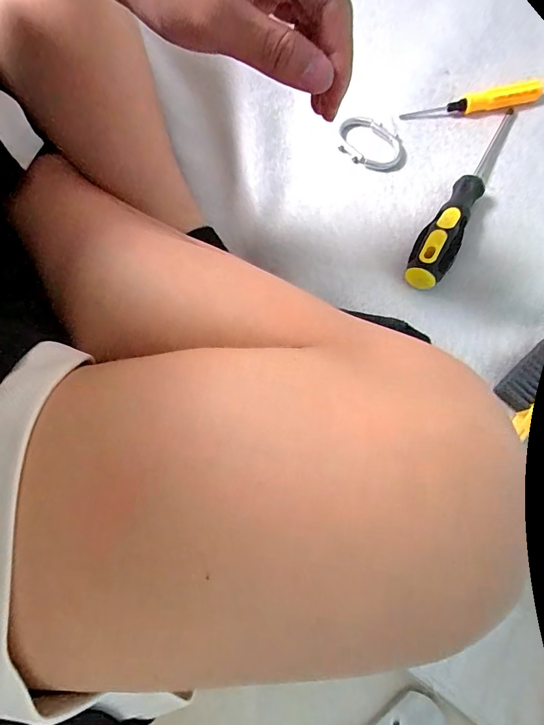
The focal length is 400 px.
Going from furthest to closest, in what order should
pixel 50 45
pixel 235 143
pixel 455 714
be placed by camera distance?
pixel 235 143 → pixel 50 45 → pixel 455 714

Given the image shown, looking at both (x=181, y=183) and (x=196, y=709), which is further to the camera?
(x=181, y=183)

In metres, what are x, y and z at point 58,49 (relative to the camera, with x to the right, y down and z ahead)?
(-0.146, -0.214, 0.272)

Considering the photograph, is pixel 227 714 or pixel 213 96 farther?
pixel 213 96

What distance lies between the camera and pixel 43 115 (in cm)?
30.8

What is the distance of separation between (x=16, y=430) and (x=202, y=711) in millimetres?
225

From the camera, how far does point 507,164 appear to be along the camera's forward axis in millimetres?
354

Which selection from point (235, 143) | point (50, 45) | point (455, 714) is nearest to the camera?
point (455, 714)

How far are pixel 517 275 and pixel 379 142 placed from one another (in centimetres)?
17.3

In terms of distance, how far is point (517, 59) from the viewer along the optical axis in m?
0.399

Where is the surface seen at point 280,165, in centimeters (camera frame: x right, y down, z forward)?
(0.8, -17.5, 35.2)

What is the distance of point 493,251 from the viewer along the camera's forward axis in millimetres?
328

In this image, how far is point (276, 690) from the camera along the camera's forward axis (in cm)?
25.3

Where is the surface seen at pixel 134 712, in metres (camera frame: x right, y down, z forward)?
(-0.072, 0.183, 0.208)

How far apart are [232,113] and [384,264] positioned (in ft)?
0.624

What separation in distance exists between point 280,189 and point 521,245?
20.6cm

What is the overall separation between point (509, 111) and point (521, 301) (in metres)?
0.203

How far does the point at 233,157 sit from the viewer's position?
13.81 inches

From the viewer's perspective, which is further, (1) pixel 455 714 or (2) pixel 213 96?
(2) pixel 213 96

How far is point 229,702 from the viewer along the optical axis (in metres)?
0.251

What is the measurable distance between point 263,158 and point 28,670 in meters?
0.361

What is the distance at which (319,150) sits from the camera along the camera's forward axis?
1.215 feet

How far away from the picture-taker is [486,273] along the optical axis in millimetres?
320
